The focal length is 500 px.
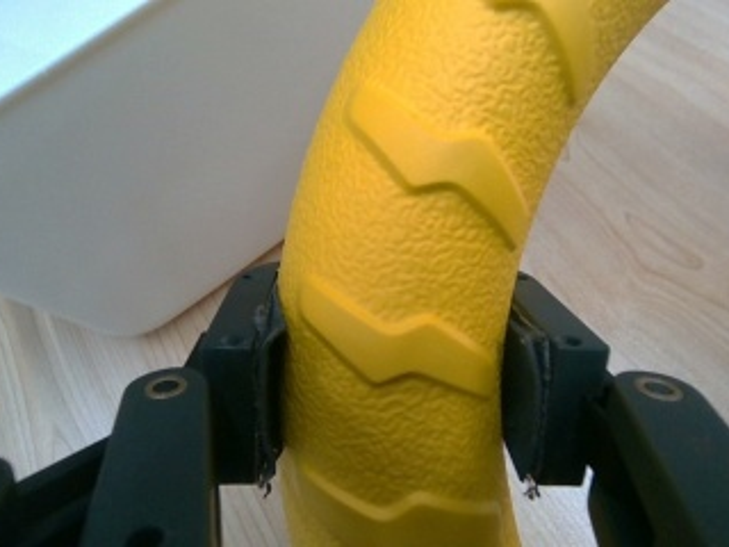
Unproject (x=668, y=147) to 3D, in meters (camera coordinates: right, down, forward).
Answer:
(0.142, -0.060, 0.239)

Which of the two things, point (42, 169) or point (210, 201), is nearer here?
point (42, 169)

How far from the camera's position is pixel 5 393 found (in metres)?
0.25

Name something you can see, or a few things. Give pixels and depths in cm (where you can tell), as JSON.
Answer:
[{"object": "yellow ring", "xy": [404, 263]}, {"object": "white bin", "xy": [85, 172], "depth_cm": 15.0}]

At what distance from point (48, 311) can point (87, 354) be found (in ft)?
0.22

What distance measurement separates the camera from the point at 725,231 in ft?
0.72

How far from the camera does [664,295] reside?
213mm

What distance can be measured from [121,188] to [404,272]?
0.450 ft

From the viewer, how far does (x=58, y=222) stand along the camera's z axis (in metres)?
0.16

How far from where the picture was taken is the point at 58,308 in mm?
194

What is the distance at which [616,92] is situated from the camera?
256mm

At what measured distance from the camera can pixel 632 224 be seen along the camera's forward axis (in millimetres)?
227

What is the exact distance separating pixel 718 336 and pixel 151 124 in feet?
0.74

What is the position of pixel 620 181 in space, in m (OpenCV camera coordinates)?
(0.119, -0.043, 0.237)

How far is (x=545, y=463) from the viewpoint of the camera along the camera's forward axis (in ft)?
0.24

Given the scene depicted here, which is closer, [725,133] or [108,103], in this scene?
[108,103]

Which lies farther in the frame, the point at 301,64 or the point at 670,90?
the point at 670,90

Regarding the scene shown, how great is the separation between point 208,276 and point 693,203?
8.80 inches
